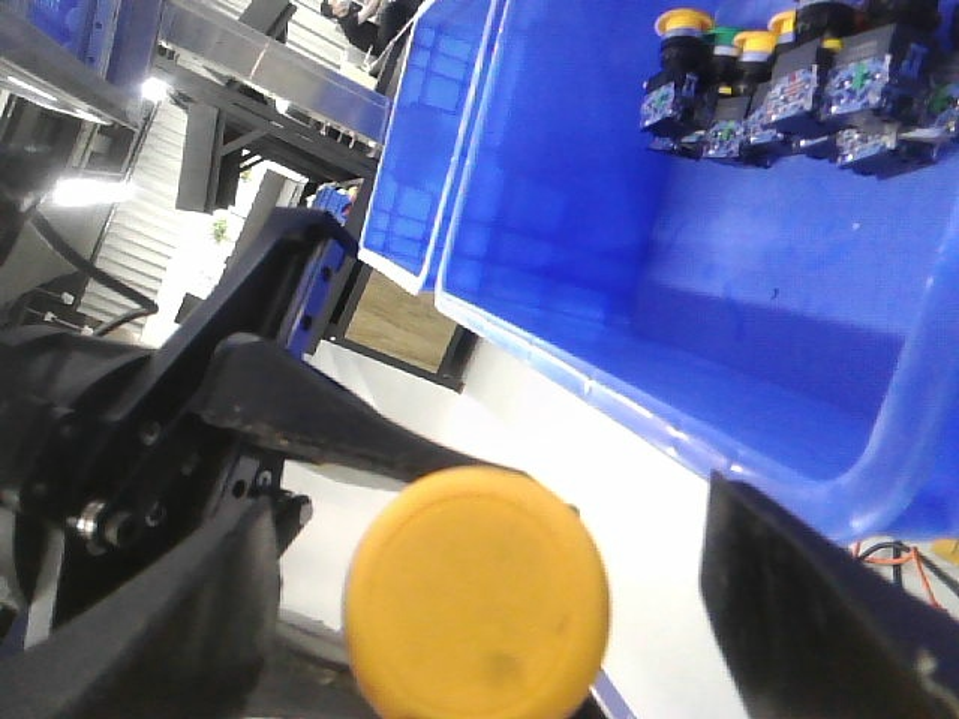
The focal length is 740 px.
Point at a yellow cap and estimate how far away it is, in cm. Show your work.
Position in the image: (477, 599)
Edge pixels: (346, 593), (607, 593)
Size in pixels = 607 − 346 = 261 px
True size ≈ 3.8 cm
Depth = focal length × true size ÷ size in pixels = 740 × 3.8 ÷ 261 = 10.8 cm
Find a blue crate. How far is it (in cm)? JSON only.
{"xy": [760, 318], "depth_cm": 45.0}
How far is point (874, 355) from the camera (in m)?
0.37
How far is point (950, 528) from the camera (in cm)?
17.0
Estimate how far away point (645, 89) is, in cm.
51.8
